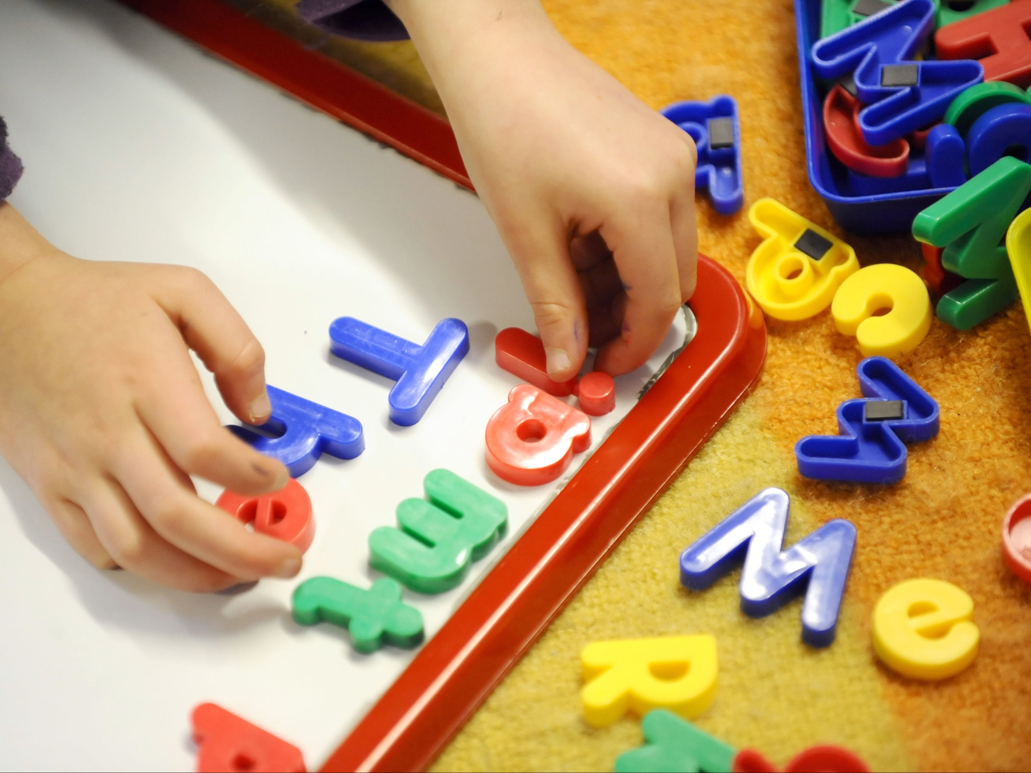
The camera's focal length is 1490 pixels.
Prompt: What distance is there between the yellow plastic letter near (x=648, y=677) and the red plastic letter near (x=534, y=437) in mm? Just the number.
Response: 79

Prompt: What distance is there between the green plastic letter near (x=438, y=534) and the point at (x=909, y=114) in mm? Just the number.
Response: 193

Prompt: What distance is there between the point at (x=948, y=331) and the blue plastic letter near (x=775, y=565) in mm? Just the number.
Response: 97

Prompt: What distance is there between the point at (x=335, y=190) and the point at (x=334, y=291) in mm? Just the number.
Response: 43

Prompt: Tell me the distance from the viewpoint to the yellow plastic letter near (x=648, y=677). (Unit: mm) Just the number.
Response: 377

